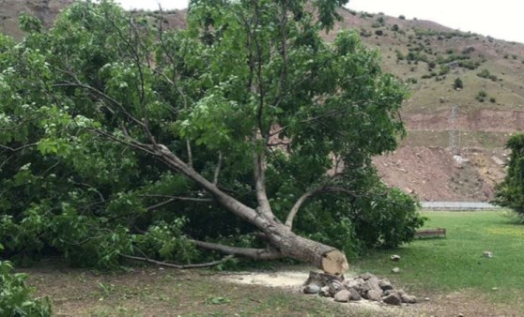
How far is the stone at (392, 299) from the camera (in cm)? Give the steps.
Opposite edges: (382, 299), (402, 301)
Actual size: about 20.6 cm
Apparent size = sqrt((402 - 382)^2 + (301 - 299)^2) = 20 px
Focal length: about 610 px
Depth = focal length * actual size / apparent size = 610 * 20.6 / 20 = 628.3 cm
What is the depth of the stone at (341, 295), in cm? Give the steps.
Opposite edges: (333, 296), (351, 296)
Actual size: about 18.5 cm
Apparent size = 351 - 333 = 18 px
Depth = focal length * actual size / apparent size = 610 * 18.5 / 18 = 626.9 cm
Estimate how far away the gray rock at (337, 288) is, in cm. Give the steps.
Opposite edges: (328, 292), (342, 282)
Actual size: about 18.5 cm
Apparent size = sqrt((342 - 328)^2 + (292 - 282)^2) = 17 px
Depth = focal length * actual size / apparent size = 610 * 18.5 / 17 = 663.8 cm
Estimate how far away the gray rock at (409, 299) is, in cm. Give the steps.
Opposite edges: (400, 297), (417, 299)
Actual size: about 18.1 cm
Apparent size = sqrt((417 - 400)^2 + (299 - 297)^2) = 17 px
Depth = focal length * actual size / apparent size = 610 * 18.1 / 17 = 649.5 cm
